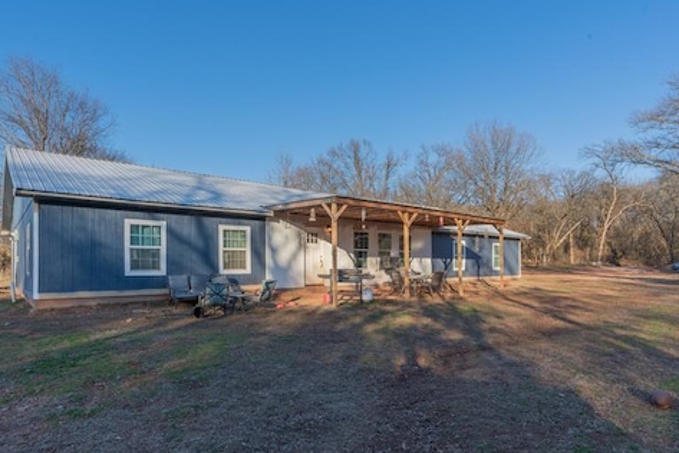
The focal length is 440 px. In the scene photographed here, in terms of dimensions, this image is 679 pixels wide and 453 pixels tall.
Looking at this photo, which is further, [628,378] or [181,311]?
[181,311]

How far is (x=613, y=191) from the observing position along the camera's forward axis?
133ft

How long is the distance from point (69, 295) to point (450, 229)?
1570cm

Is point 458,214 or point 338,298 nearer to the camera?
point 338,298

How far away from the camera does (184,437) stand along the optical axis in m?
3.29

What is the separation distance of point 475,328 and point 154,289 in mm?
7954

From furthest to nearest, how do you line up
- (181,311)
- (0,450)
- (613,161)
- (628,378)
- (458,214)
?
(613,161), (458,214), (181,311), (628,378), (0,450)

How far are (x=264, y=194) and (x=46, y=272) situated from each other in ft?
27.2

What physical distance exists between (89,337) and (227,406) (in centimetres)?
435

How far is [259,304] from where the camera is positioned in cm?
1119

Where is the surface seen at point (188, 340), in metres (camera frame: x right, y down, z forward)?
(-2.48, 1.87, 6.91)

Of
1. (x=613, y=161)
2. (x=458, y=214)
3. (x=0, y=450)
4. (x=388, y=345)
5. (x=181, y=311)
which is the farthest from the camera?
(x=613, y=161)

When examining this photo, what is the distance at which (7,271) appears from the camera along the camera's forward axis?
789 inches

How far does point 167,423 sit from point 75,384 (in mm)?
1733

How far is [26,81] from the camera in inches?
1092

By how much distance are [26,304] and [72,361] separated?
8009 mm

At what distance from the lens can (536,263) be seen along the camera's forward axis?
135 feet

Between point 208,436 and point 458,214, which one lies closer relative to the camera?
point 208,436

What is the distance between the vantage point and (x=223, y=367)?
5.34 m

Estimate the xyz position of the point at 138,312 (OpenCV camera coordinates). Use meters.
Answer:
(-4.65, 1.99, 9.68)

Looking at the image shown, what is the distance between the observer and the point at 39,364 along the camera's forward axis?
17.3ft

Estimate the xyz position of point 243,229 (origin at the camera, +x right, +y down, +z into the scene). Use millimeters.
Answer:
(-2956, 108, 13218)

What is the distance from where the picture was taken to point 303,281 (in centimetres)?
1477
